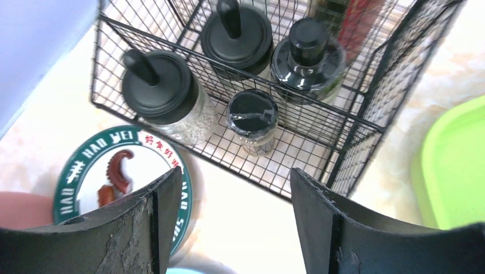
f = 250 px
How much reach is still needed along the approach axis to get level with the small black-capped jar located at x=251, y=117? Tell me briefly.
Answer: The small black-capped jar located at x=251, y=117: 5.6cm.
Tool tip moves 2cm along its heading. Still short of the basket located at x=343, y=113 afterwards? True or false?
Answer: true
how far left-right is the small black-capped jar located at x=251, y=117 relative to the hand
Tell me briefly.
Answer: I'd say 1.1cm right.
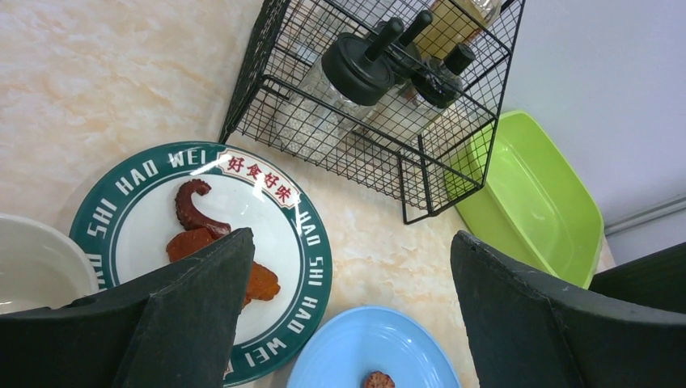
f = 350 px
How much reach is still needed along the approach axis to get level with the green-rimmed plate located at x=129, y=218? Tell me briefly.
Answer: The green-rimmed plate located at x=129, y=218: 7.2cm.
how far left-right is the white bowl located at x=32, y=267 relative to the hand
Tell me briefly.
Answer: I'd say 16.3cm left.
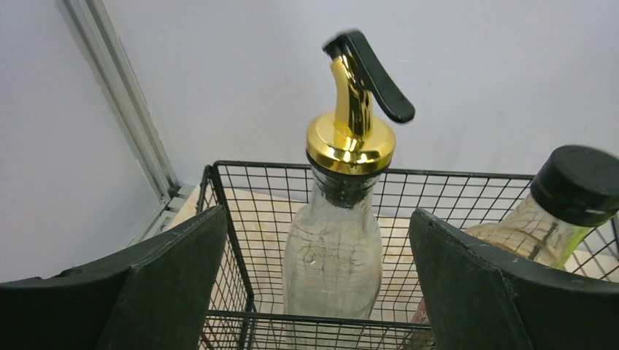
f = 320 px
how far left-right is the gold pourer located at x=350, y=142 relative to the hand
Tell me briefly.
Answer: I'd say 1.3cm right.
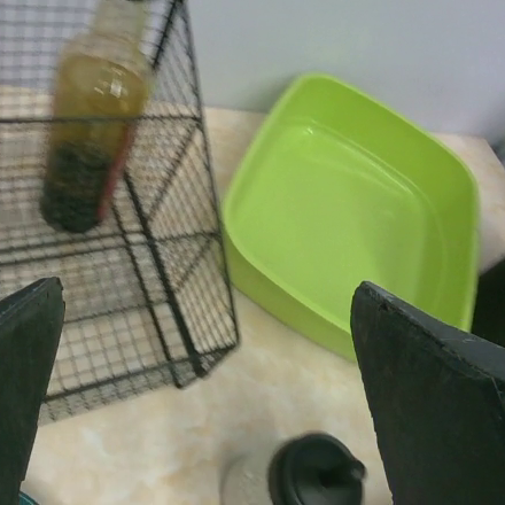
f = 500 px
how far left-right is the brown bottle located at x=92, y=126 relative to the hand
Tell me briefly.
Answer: I'd say 7.5cm left.
